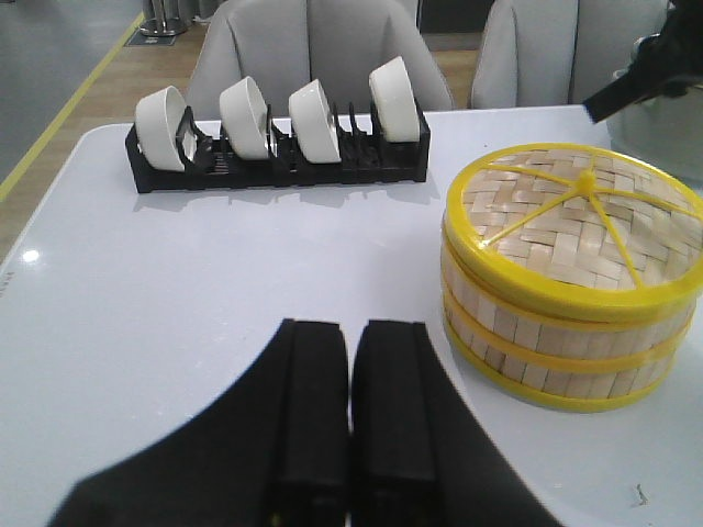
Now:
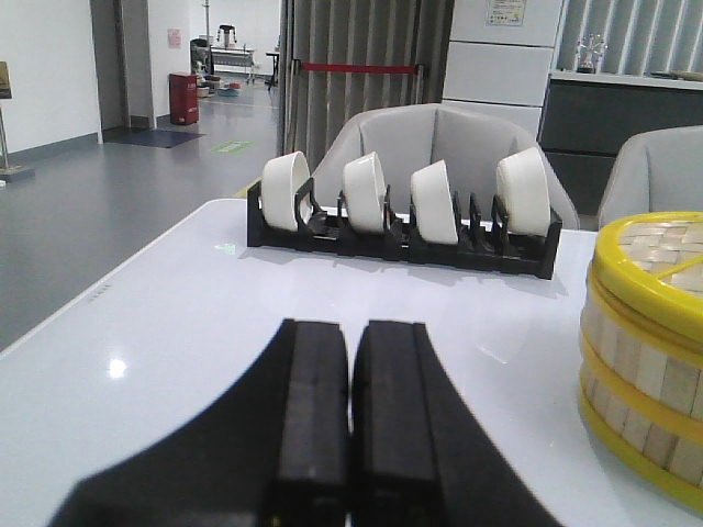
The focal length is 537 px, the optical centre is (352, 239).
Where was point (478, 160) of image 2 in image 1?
[355, 43]
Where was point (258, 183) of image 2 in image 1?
[133, 129]
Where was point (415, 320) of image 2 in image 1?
[310, 255]
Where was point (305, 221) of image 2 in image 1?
[191, 157]
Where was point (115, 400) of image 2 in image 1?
[59, 403]
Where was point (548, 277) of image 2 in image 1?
[423, 179]
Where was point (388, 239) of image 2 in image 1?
[276, 166]
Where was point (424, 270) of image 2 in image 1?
[314, 191]
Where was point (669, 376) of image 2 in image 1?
[497, 317]
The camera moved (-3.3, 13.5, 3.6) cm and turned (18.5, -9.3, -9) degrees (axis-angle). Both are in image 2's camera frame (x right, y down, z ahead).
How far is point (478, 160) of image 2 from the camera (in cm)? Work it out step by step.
In image 1: (355, 43)
Lens distortion: small
Without the rotation = (355, 43) rotated by (-18.5, 9.3, 9) degrees = (457, 232)
Parallax in y = 232 - 160 = 72 px
Pixels from centre = 232 - 239 = -7 px
Depth = (focal length * move down - pixels from centre * move ahead) / parallax = (537 * 13.5 - (-7) * 3.6) / 72 = (7249.5 - (-25.2)) / 72 = 7274.7 / 72 = 101.0 cm
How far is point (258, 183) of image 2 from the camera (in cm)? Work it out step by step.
In image 1: (133, 129)
Lens distortion: small
Without the rotation = (133, 129) rotated by (-18.5, 9.3, 9) degrees = (238, 281)
Parallax in y = 281 - 183 = 98 px
Pixels from centre = 281 - 239 = 42 px
Depth = (focal length * move down - pixels from centre * move ahead) / parallax = (537 * 13.5 - 42 * 3.6) / 98 = (7249.5 - 151.2) / 98 = 7098.3 / 98 = 72.4 cm
